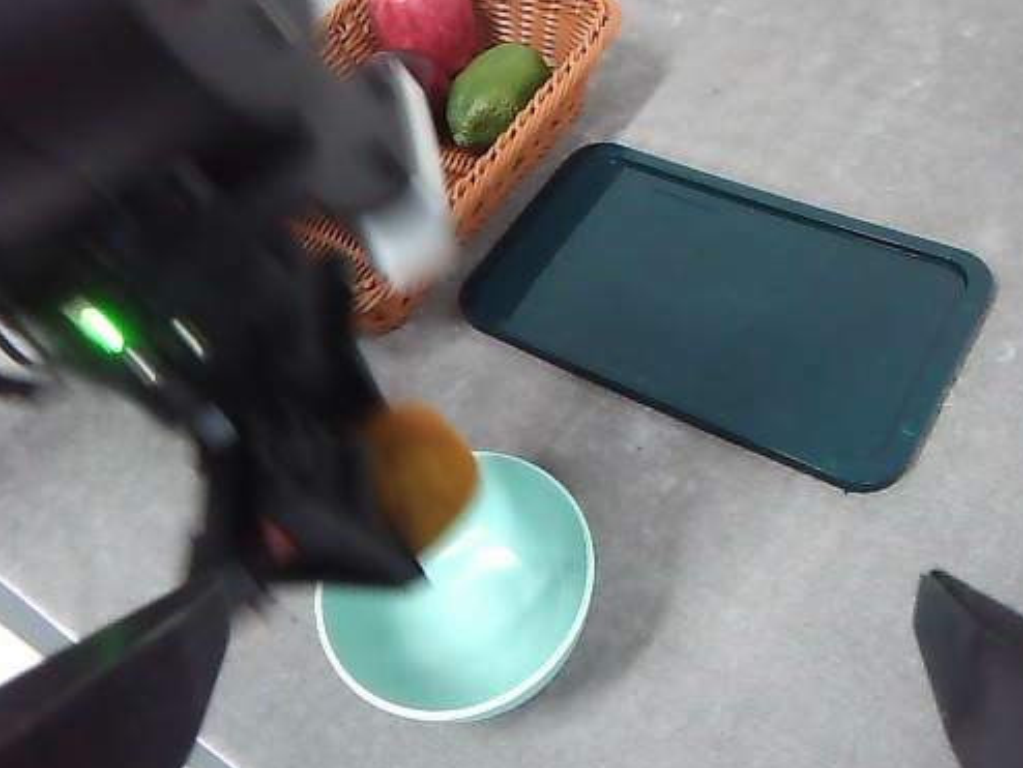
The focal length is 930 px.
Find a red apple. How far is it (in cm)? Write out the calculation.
Position in the image: (419, 7)
Edge pixels: (380, 45), (469, 0)
Apparent span = √((469 - 380)² + (45 - 0)²) = 100 px
Physical span ≈ 6.5 cm
Depth = focal length · physical span / apparent span = 930 · 6.5 / 100 = 60.5 cm
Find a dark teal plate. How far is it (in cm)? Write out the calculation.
Position in the image: (800, 330)
Edge pixels: (526, 210), (945, 387)
Apparent span = √((945 - 526)² + (387 - 210)²) = 455 px
Physical span ≈ 26.8 cm
Depth = focal length · physical span / apparent span = 930 · 26.8 / 455 = 54.8 cm
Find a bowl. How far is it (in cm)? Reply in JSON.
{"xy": [460, 644], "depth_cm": 43.2}
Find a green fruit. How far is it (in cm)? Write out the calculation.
Position in the image: (502, 79)
Edge pixels: (453, 135), (527, 46)
Apparent span = √((527 - 453)² + (135 - 46)²) = 116 px
Physical span ≈ 7.3 cm
Depth = focal length · physical span / apparent span = 930 · 7.3 / 116 = 58.5 cm
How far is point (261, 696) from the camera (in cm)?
43.6
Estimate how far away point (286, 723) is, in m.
0.427
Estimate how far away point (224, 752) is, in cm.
42.3
